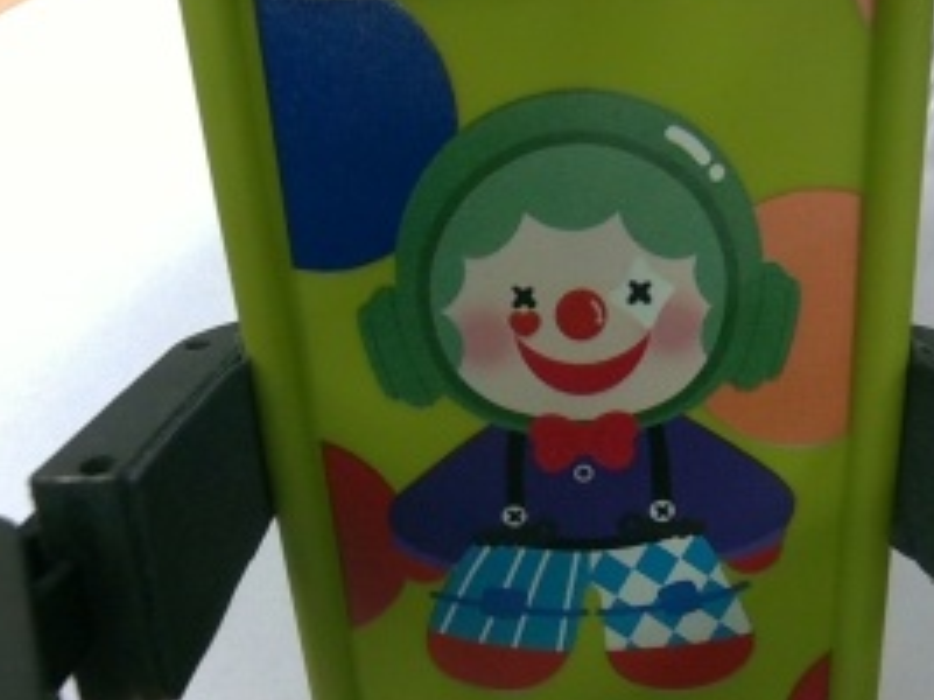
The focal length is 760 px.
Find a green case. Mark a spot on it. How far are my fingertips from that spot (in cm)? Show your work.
Where the fingertips would meet: at (572, 358), depth ≈ 11.4 cm
Green case: at (561, 92), depth ≈ 7.4 cm
Forward = object depth − fingertip depth = 7.4 − 11.4 = -4.0 cm
Right of the fingertips ≈ -0.4 cm
Down from the fingertips ≈ -2.8 cm
Distance = √(forward² + right² + down²) = √((-4.0)² + (-0.4)² + (-2.8)²) = 4.9 cm
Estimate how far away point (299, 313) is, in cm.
7.9
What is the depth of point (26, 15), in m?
0.338
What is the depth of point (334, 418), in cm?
8.1
